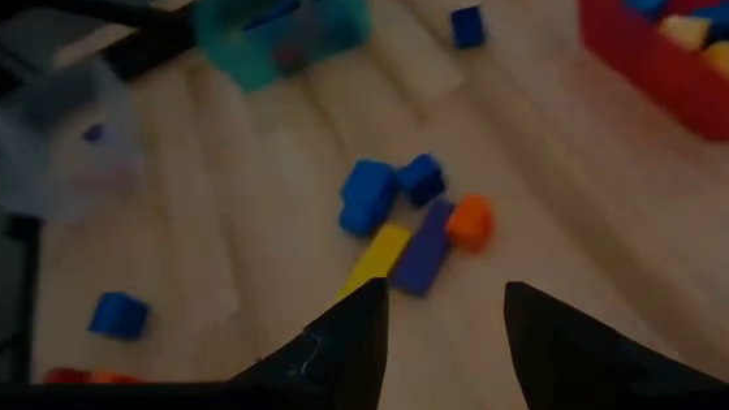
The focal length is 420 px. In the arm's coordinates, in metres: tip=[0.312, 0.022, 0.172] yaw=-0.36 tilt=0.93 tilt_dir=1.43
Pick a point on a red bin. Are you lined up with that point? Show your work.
Red bin: pixel (721, 106)
Spot straight below the gripper: (512, 397)
Gap right in the picture ≈ 0.162 m
Gap up in the picture ≈ 0.170 m
Picture right, in the arm's axes = (cos(yaw), sin(yaw)) = (cos(-0.36), sin(-0.36)) = (0.936, -0.352)
Picture up, in the arm's axes = (-sin(yaw), cos(yaw)) = (0.352, 0.936)
Move = gap right × picture right + gap up × picture up = 0.162 × (0.936, -0.352) + 0.170 × (0.352, 0.936) = (0.211, 0.102) m
Goal = tip + move = (0.312, 0.022) + (0.211, 0.102) = (0.523, 0.124) m
Distance to move = √(0.211² + 0.102²) = 0.234 m
Lined up (within 0.02 m)? 0.234 ≥ 0.02, so no
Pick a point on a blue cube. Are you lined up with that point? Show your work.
Blue cube: pixel (119, 318)
Spot straight below the gripper: (512, 397)
Gap right in the picture ≈ -0.298 m
Gap up in the picture ≈ 0.066 m
Picture right, in the arm's axes = (cos(yaw), sin(yaw)) = (cos(-0.36), sin(-0.36)) = (0.936, -0.352)
Picture up, in the arm's axes = (-sin(yaw), cos(yaw)) = (0.352, 0.936)
Move = gap right × picture right + gap up × picture up = -0.298 × (0.936, -0.352) + 0.066 × (0.352, 0.936) = (-0.256, 0.167) m
Goal = tip + move = (0.312, 0.022) + (-0.256, 0.167) = (0.056, 0.189) m
Distance to move = √((-0.256)² + 0.167²) = 0.306 m
Lined up (within 0.02 m)? 0.306 ≥ 0.02, so no
